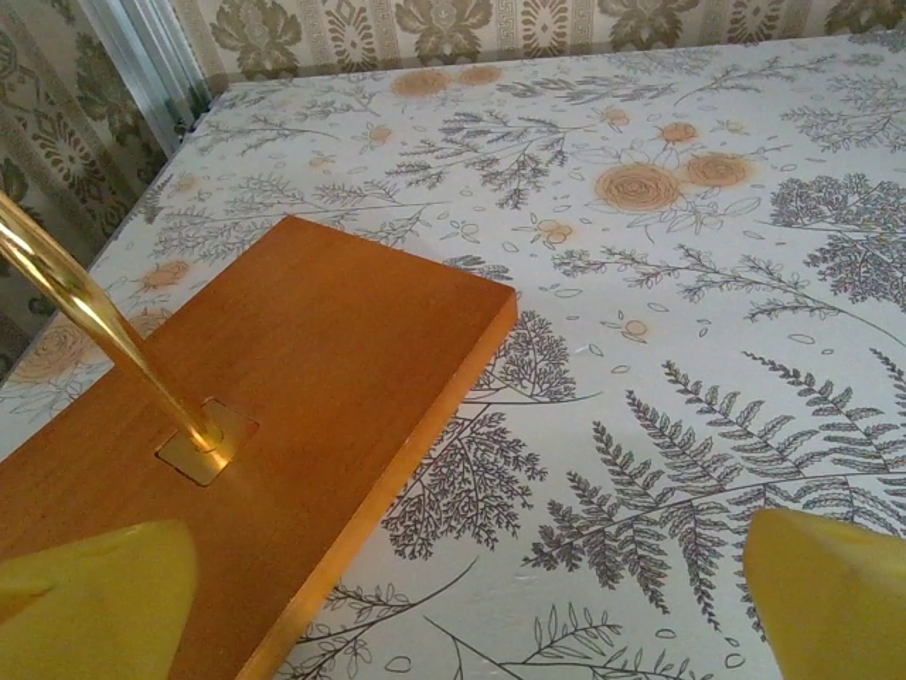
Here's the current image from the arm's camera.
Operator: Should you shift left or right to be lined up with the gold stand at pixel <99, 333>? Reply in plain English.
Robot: Looks like left.
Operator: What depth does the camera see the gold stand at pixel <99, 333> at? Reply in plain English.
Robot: Close to 139 mm.
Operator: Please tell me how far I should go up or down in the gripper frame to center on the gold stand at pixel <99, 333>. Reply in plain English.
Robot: Move 13 mm up.
